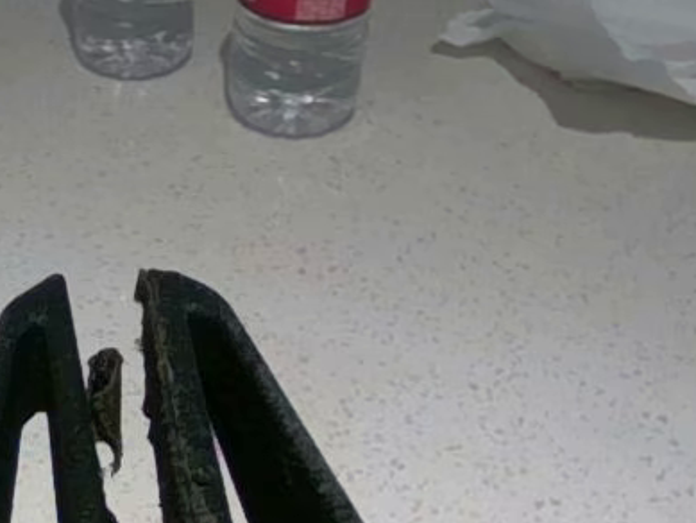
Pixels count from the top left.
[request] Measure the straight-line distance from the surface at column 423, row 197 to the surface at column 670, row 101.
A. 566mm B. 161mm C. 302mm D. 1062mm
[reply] B. 161mm
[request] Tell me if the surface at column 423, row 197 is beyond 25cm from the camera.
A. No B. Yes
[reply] B. Yes
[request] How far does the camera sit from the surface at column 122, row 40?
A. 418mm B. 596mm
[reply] B. 596mm
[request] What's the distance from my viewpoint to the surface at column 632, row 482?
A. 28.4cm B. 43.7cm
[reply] B. 43.7cm
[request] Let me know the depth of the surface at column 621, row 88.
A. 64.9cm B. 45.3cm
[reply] A. 64.9cm
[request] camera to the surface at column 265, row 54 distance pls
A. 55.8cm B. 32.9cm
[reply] A. 55.8cm
